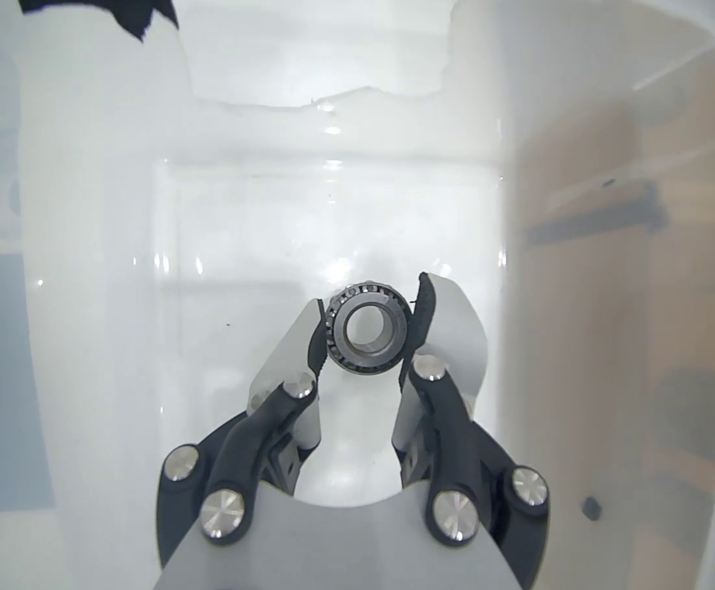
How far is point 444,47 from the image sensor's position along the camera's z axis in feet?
0.50

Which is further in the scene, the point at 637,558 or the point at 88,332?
the point at 88,332

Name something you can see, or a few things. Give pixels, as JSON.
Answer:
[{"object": "bearing", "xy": [365, 333]}]

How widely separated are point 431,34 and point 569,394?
182 millimetres

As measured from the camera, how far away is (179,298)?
0.445 feet

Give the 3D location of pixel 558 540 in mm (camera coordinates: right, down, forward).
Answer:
(92, 112, 131)

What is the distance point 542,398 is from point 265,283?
14.0cm

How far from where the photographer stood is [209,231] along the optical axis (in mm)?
137

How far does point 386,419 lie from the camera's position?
15.3cm

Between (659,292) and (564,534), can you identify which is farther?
(564,534)

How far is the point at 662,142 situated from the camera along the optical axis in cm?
8.7

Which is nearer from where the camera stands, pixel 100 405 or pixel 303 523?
pixel 303 523

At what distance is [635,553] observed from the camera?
0.10 metres

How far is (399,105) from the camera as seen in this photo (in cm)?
14.8

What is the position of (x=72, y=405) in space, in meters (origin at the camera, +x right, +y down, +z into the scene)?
(-0.128, 0.049, 0.129)

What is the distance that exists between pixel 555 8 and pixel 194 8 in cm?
18.8

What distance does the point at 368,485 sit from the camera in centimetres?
15.3

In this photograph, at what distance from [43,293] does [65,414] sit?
0.05m
